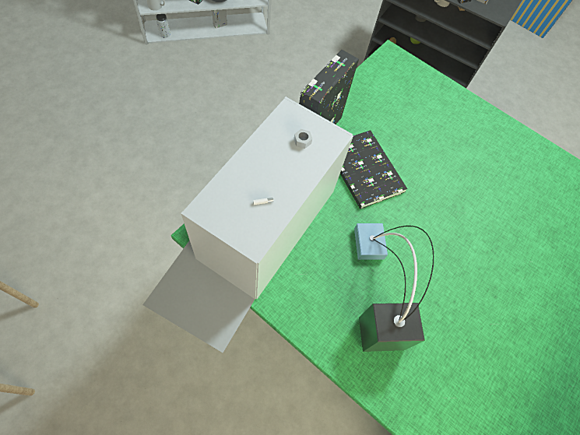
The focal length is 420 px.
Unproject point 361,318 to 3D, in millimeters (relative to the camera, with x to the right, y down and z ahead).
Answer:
(185, 261, 1090)

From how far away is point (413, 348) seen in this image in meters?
1.097

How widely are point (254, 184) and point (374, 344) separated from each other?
46.4cm

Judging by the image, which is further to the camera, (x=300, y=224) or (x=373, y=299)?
(x=373, y=299)

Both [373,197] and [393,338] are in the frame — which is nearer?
[393,338]

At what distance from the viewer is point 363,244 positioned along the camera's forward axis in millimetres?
1172

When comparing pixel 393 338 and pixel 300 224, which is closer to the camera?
pixel 393 338

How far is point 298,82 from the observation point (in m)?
2.689

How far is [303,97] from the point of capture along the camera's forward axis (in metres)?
1.122

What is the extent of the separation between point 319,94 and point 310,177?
10.77 inches

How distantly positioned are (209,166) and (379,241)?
1413 millimetres

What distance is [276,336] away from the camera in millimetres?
1980

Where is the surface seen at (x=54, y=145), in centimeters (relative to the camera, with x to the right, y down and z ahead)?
(-130.8, -40.3, 233.4)

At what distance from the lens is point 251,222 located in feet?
2.972

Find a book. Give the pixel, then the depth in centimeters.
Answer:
(370, 172), 130.1 centimeters

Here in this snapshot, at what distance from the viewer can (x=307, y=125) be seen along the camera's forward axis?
1034 mm

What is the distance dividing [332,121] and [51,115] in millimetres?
1878

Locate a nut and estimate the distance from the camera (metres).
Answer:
(303, 135), 1.009 metres

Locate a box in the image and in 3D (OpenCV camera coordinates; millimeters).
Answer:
(331,87), at (111, -350, 1124)

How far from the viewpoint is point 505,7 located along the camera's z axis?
2.102m
